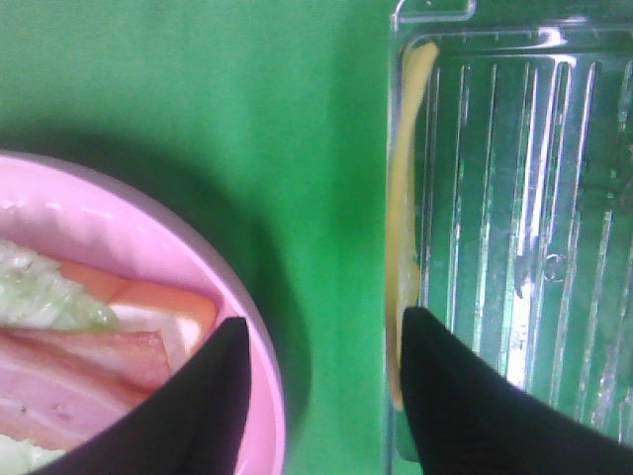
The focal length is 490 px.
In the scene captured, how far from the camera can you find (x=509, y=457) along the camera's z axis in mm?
63

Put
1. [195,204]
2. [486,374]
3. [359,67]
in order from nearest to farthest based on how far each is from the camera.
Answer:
[486,374] < [359,67] < [195,204]

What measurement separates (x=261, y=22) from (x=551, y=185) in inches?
4.92

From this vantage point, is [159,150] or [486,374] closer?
[486,374]

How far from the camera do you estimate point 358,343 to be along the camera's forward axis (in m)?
0.214

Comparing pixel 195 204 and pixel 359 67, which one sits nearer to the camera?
pixel 359 67

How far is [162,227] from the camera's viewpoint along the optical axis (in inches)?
6.80

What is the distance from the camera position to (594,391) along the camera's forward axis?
208mm

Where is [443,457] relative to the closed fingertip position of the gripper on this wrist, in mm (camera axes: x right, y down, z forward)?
(23, 12, -30)

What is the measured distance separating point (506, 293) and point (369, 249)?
2.28 inches

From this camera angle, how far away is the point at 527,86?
18.1 cm

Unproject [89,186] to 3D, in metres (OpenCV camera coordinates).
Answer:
(-0.078, -0.011, 0.171)

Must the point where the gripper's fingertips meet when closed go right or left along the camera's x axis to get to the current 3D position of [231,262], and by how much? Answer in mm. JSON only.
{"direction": "left", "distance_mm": 36}

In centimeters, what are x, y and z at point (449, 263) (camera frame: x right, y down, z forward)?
(5.4, 1.8, 20.1)

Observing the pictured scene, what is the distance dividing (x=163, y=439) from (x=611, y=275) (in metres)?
0.185

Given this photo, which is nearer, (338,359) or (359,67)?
(359,67)

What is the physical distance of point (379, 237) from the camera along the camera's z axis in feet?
0.658

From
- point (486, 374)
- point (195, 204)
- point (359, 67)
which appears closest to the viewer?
point (486, 374)

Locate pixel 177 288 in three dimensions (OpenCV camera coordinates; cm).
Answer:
(-5.8, 2.9, 20.5)

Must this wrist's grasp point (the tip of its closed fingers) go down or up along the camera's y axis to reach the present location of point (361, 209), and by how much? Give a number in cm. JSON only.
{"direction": "up", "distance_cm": 3.5}

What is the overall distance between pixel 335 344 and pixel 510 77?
0.419ft

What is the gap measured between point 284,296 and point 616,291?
0.133m

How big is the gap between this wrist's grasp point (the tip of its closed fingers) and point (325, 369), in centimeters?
10.5

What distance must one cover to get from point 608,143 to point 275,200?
12.7 cm

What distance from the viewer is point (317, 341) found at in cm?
21.6

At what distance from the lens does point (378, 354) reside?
0.215 metres

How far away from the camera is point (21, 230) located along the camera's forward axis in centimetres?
20.3
